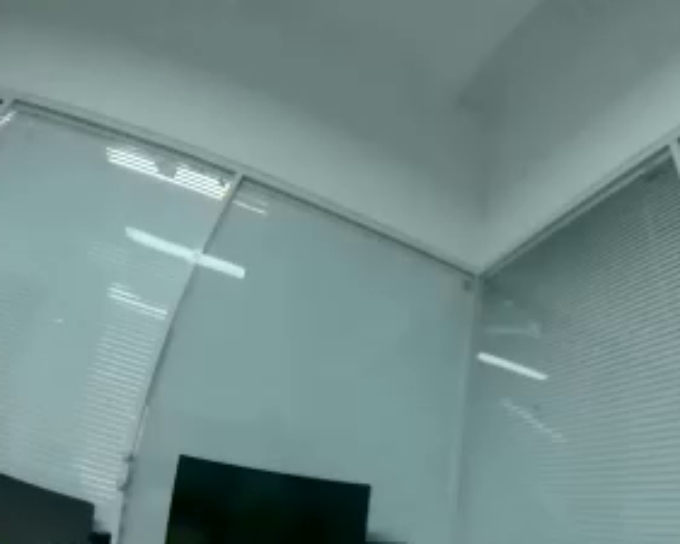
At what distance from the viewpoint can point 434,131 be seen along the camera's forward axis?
2202 millimetres

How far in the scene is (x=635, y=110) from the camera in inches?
44.90

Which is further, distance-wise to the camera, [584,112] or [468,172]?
[468,172]

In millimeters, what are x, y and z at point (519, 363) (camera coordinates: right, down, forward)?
(670, 336, 1247)

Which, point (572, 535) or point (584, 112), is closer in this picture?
point (572, 535)

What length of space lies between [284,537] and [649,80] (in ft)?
6.972

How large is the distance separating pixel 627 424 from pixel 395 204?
1.441 metres

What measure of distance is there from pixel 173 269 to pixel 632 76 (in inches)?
77.88

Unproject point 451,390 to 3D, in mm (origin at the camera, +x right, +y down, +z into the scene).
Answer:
(471, 515, 1501)

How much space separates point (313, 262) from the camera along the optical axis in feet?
5.245

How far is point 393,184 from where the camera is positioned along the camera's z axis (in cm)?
190.4

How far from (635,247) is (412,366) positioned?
994mm

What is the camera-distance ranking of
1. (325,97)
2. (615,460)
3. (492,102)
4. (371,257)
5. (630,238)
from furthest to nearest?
(492,102) → (325,97) → (371,257) → (630,238) → (615,460)

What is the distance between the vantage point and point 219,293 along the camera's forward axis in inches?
56.30

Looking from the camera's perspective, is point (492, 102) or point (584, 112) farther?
point (492, 102)

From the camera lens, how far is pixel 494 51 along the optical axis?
2.037 metres

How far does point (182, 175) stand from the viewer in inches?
63.10

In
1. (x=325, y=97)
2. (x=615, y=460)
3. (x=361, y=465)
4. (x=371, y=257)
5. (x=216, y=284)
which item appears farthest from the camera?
(x=325, y=97)

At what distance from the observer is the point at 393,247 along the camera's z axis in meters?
1.756

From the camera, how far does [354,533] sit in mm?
980

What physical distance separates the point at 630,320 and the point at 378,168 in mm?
1412

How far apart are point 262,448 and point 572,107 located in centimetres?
202.1

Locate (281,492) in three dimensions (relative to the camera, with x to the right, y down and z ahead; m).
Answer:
(-0.214, 0.637, 1.012)
